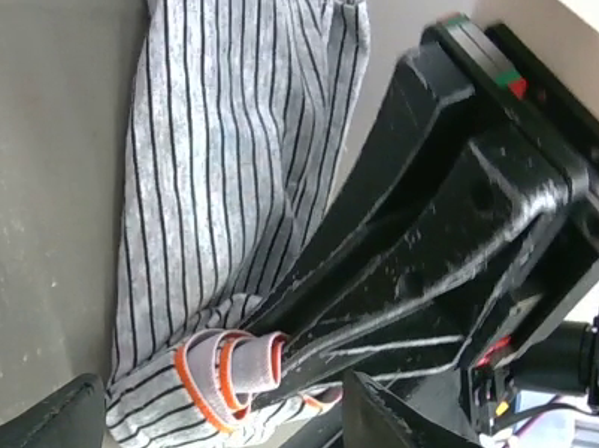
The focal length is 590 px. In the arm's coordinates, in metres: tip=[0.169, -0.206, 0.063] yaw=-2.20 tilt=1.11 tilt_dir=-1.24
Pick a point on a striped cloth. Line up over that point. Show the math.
Striped cloth: pixel (254, 57)
Going straight down, the gripper lands at: (92, 367)
Gap right in the picture ≈ 0.056 m
Gap up in the picture ≈ 0.108 m
Picture right, in the arm's axes = (cos(yaw), sin(yaw)) = (cos(-2.20), sin(-2.20)) = (-0.589, -0.808)
Picture up, in the arm's axes = (-sin(yaw), cos(yaw)) = (0.808, -0.589)
Move = gap right · picture right + gap up · picture up = 0.056 · (-0.589, -0.808) + 0.108 · (0.808, -0.589) = (0.054, -0.109) m
Target = tip + move = (0.169, -0.206) + (0.054, -0.109) = (0.223, -0.315) m
Distance to move = √(0.054² + (-0.109)²) = 0.122 m
Already lined up (within 0.02 m)? 0.122 ≥ 0.02, so no
